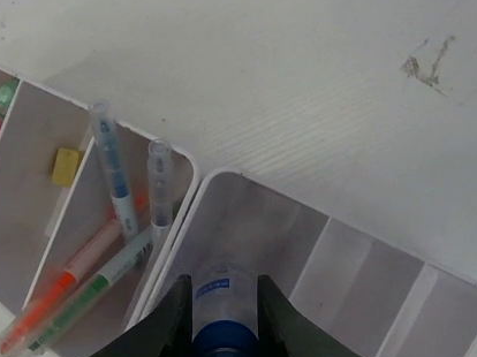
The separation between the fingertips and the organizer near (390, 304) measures 9 centimeters.
